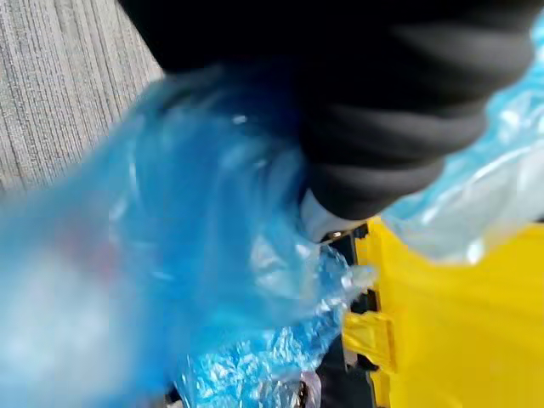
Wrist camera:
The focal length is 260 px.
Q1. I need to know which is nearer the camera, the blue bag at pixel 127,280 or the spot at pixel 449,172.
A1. The spot at pixel 449,172 is nearer.

